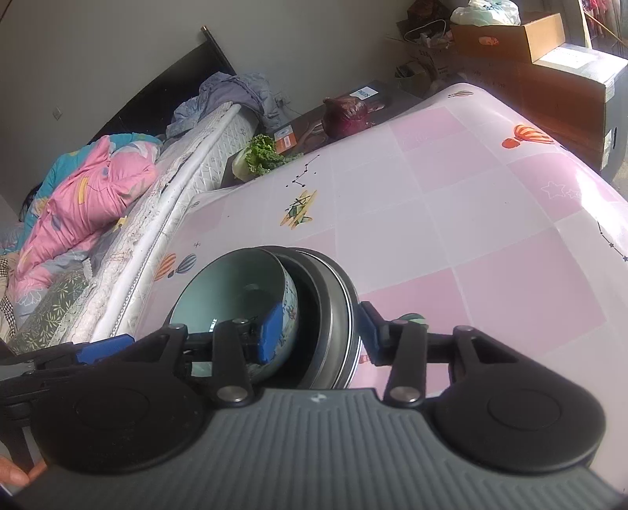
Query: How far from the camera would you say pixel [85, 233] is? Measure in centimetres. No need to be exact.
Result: 70 cm
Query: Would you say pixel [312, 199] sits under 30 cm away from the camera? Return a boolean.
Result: false
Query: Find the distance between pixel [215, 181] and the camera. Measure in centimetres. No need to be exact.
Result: 98 cm
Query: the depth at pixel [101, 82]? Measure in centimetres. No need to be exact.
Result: 143 cm
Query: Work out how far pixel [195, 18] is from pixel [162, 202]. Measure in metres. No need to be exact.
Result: 1.43 m
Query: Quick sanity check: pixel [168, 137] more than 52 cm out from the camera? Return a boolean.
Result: true
